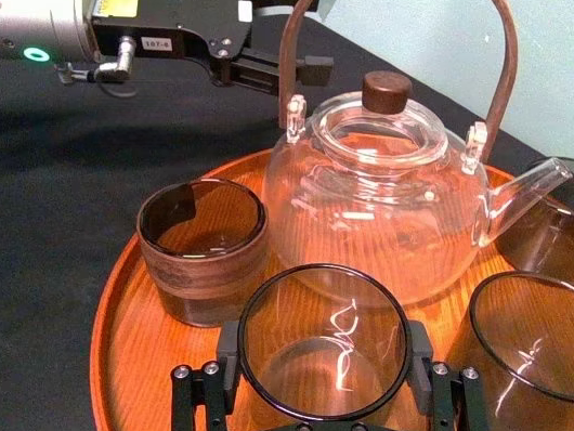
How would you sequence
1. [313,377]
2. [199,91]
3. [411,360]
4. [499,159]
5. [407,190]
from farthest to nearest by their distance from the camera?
[199,91], [499,159], [407,190], [313,377], [411,360]

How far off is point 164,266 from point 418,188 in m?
0.136

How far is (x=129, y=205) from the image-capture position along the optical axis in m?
0.341

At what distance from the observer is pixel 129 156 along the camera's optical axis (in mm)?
398

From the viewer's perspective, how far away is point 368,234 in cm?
22.5

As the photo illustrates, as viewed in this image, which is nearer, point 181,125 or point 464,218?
point 464,218

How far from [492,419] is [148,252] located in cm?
17.6

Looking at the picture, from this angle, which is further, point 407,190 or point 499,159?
point 499,159

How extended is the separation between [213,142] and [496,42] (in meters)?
0.315

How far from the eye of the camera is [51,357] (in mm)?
238

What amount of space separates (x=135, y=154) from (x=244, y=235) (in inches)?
7.29

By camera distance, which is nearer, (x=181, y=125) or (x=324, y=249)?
(x=324, y=249)

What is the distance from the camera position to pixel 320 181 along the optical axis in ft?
0.770

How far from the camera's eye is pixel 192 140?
1.383 ft

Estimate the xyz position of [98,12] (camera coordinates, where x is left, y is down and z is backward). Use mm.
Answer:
(115, -124, -262)

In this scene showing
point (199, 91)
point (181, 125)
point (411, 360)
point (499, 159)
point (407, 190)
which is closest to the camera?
point (411, 360)

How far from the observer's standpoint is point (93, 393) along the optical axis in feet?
0.658

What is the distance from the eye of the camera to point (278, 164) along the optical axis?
10.16 inches

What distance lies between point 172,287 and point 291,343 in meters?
0.068

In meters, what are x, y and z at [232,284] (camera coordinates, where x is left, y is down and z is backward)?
(0.028, 0.036, -0.225)

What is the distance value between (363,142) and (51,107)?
39.2 cm

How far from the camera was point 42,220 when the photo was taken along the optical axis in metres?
0.327

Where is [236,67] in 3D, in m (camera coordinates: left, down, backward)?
(0.031, -0.093, -0.267)
